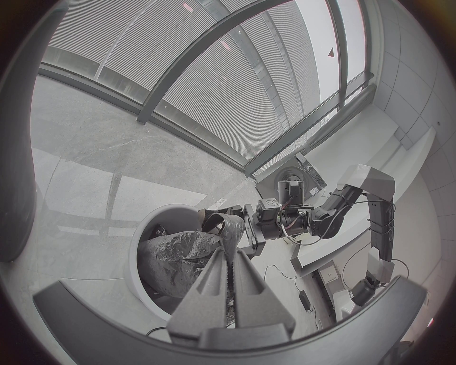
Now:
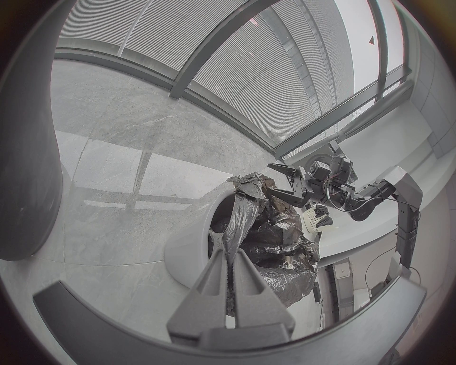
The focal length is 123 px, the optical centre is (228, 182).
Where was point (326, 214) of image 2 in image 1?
hidden
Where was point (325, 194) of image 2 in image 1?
moved
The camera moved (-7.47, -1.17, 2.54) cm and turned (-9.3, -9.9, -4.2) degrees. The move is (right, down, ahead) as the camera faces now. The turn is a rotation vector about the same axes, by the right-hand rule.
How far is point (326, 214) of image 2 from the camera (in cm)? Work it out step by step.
Same point in image 1: hidden, so can't triangulate
Estimated depth ≈ 116.1 cm
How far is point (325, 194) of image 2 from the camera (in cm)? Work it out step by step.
Same point in image 1: it moved, so can't triangulate
Estimated depth ≈ 22.3 cm
